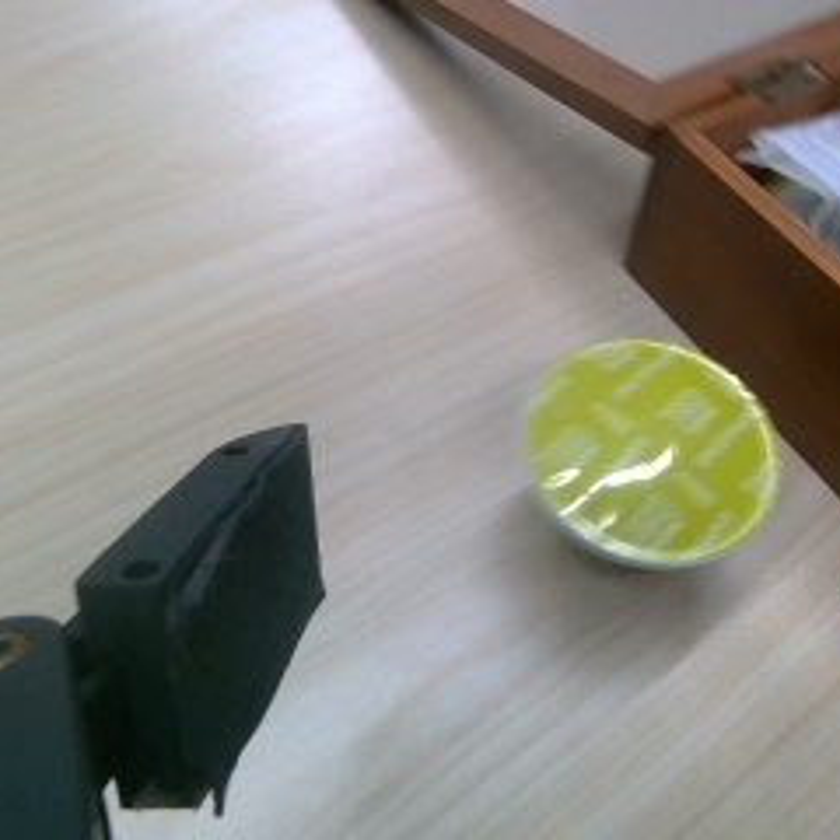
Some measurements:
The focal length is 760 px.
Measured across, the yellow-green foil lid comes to 2 in.
